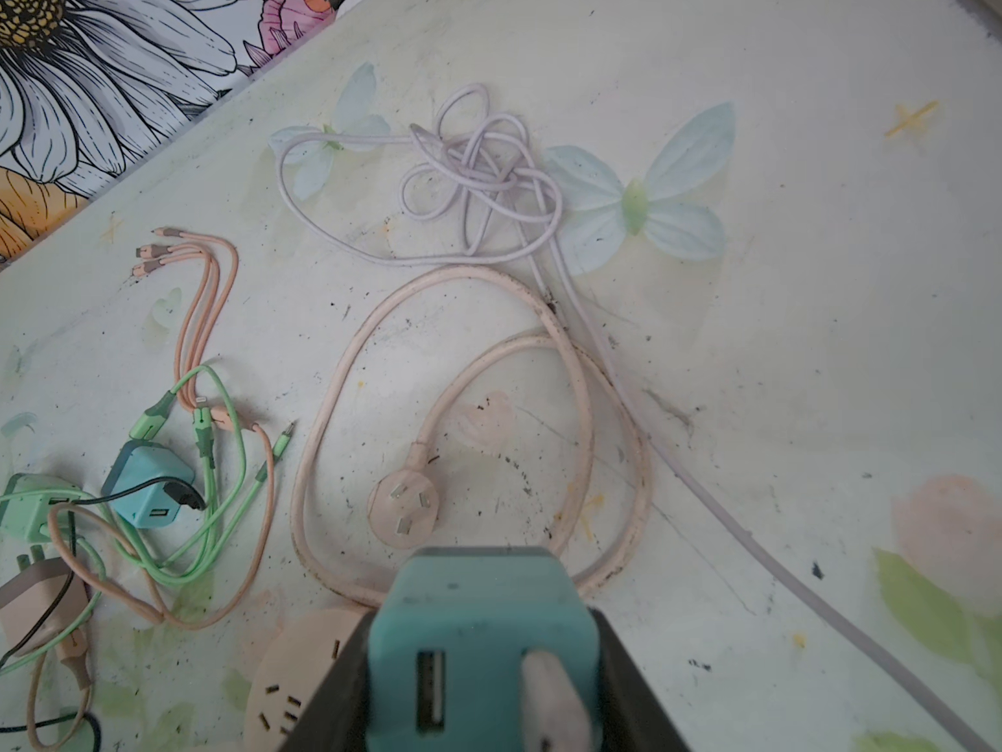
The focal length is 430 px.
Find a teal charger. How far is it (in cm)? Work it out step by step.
Location: (485, 604)
Endpoints: (367, 649), (599, 649)
Size in the image = 599 − 367 = 232 px
Physical size ≈ 4.0 cm
Distance from the camera = focal length × physical size / size in the image = 430 × 4.0 / 232 = 7.4 cm
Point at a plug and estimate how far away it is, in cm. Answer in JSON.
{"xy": [26, 594], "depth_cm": 29.0}
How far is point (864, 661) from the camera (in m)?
0.165
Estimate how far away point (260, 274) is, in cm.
33.0
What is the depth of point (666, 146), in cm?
24.2
